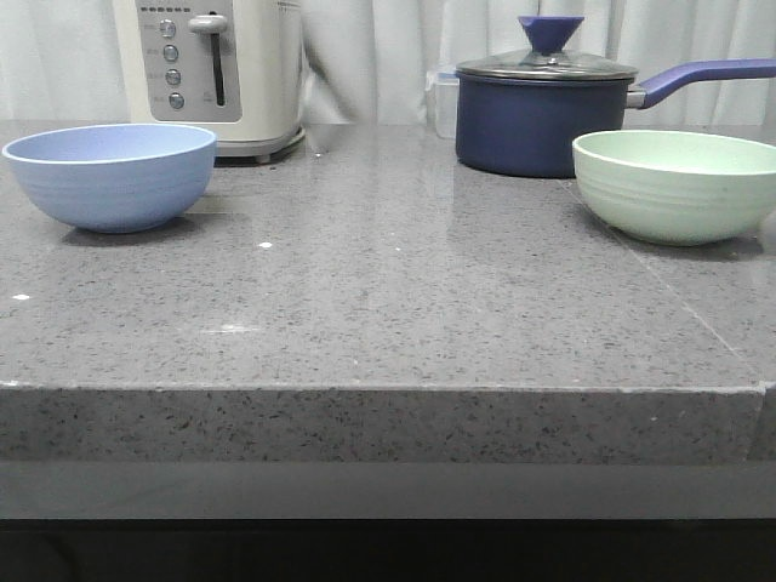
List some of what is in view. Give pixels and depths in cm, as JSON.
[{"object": "green bowl", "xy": [678, 188], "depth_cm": 34.1}, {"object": "blue bowl", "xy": [95, 177], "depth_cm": 35.6}, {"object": "white curtain", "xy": [364, 61], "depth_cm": 83.8}, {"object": "glass pot lid blue knob", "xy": [551, 34], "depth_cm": 55.3}, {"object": "cream white toaster", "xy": [232, 69], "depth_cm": 54.4}, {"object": "dark blue saucepan", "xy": [525, 114], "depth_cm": 52.5}]
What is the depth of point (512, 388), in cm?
24.4
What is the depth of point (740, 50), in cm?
78.5
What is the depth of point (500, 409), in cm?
24.7
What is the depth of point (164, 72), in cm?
54.4
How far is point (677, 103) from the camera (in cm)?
83.8
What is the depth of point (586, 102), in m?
0.52
